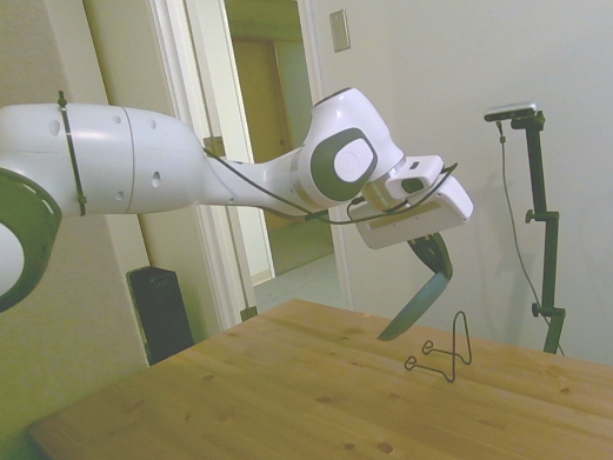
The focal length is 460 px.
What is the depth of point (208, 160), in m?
0.595
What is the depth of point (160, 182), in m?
0.461
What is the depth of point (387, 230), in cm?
75.8
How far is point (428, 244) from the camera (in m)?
0.748
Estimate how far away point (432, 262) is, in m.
0.770
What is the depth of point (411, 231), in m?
0.737
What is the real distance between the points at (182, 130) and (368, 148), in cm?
24.5
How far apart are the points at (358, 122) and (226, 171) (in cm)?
19.1
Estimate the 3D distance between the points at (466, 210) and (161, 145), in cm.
41.4
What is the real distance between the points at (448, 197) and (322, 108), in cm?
21.5
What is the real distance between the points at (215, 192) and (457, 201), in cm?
33.2
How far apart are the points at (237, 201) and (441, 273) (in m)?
0.352
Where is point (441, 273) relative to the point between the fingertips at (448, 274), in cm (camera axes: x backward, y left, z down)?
1.0, 1.4, -0.3
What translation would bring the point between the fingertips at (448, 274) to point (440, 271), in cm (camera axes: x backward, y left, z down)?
1.2, 1.6, -0.7
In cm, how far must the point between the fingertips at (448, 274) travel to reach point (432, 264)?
3.8
